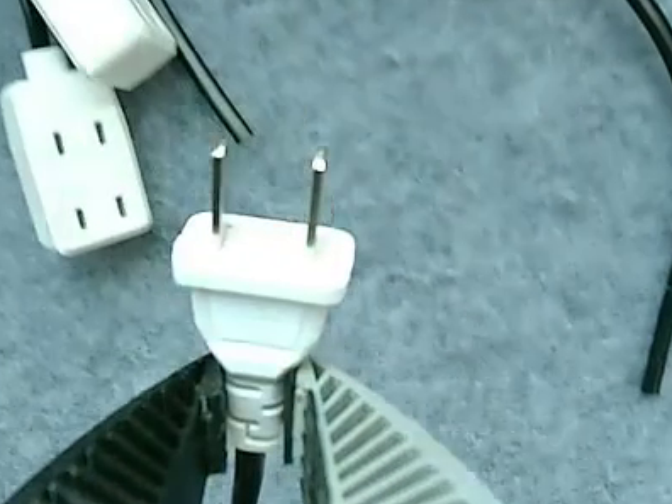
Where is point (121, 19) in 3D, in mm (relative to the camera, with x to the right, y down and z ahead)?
(-52, -56, 183)

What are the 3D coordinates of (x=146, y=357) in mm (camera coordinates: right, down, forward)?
(-62, 35, 248)

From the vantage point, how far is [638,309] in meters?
0.239

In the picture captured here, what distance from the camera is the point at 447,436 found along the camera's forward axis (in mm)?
254

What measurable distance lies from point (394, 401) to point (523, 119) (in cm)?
9.6

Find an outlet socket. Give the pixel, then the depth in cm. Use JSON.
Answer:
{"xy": [75, 170], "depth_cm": 20.2}

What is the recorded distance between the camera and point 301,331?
0.121 m

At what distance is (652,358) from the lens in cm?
24.0

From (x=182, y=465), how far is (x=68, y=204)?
0.119 m

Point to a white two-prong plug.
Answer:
(263, 270)

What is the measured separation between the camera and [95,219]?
205mm

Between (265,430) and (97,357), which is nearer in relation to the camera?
(265,430)

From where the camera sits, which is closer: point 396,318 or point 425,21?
point 425,21

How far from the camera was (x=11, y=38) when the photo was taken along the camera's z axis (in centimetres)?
21.7

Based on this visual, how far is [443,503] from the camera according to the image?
9.5cm

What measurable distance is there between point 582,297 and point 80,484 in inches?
7.05

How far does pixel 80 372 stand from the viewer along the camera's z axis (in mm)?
250

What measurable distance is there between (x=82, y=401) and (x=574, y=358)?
16.1cm

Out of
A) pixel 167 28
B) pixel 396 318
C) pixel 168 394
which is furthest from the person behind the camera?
pixel 396 318
